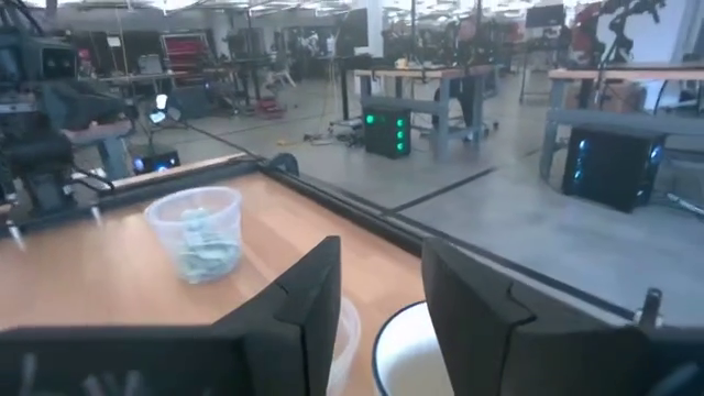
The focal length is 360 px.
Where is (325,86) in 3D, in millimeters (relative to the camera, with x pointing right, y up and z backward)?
(-332, 1558, -4961)

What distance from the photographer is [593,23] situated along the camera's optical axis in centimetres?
245.8

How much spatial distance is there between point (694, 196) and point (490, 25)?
219.1 centimetres

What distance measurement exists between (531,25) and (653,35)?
4.812 feet

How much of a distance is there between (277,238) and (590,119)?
2.917 meters

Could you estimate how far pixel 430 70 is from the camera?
3096mm

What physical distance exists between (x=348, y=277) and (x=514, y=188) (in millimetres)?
2794

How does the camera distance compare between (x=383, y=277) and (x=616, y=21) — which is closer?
(x=383, y=277)

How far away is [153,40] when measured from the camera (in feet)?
14.161

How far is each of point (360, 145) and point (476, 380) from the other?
4.298 metres

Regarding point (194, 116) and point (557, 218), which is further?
point (194, 116)

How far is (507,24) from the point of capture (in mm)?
3482

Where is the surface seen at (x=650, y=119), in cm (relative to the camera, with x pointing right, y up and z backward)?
(200.8, 52.3, -234.3)

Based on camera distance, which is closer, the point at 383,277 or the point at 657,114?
the point at 383,277

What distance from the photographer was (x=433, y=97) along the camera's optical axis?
3773 millimetres

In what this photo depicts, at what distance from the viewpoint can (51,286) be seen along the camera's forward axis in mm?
425

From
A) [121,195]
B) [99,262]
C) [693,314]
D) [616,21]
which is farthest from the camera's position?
[616,21]

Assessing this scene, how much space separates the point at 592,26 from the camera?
8.075 ft

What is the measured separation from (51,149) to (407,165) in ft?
10.541

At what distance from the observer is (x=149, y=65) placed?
171.82 inches

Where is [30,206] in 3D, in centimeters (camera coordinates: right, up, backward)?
(-55.2, -1.4, -61.1)

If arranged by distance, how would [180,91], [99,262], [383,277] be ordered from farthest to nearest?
[180,91], [99,262], [383,277]

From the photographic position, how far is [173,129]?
15.798 ft
